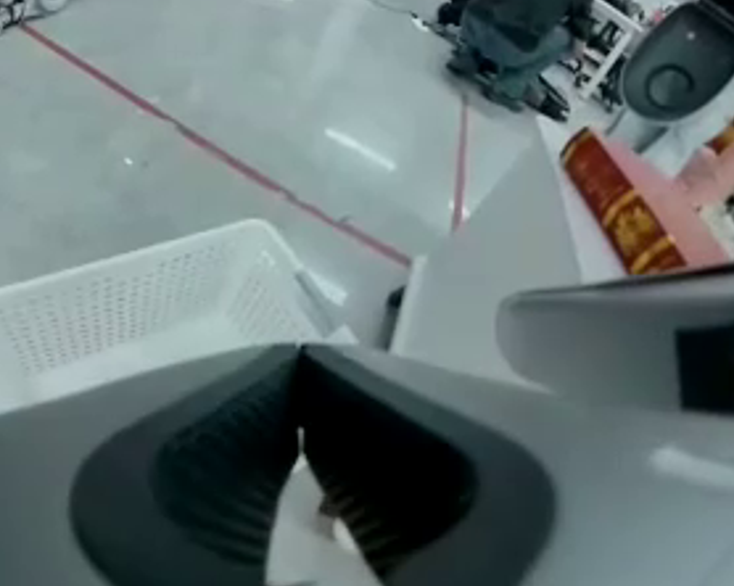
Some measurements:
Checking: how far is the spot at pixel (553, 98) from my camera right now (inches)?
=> 79.3 inches
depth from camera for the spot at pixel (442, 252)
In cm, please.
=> 69.2 centimeters
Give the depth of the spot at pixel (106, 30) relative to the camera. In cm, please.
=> 79.3 centimeters
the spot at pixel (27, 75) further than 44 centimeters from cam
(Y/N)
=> Y
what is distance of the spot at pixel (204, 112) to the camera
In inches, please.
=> 32.3 inches
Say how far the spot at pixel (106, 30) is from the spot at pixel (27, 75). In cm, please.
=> 33.1 centimeters
